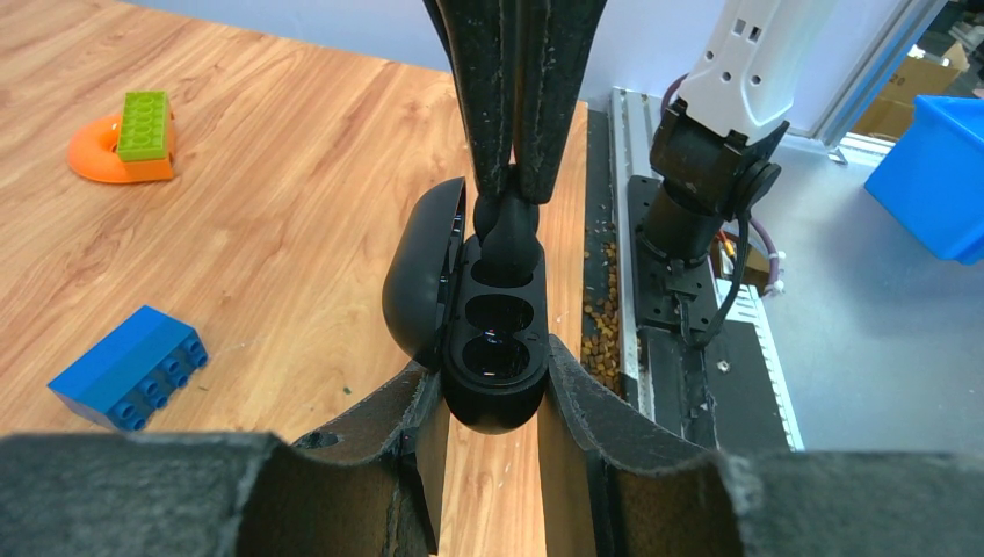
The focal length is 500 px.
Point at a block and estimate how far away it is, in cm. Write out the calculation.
Position in the image: (117, 385)
Edges: (102, 338), (166, 403)
Span in the image = √((166 − 102)² + (403 − 338)²) = 91 px
Physical span ≈ 5.2 cm
Depth = focal length × physical span ÷ span in the image = 500 × 5.2 ÷ 91 = 28.6 cm
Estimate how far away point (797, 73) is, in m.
0.32
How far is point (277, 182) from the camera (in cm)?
45.0
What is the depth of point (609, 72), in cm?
67.6
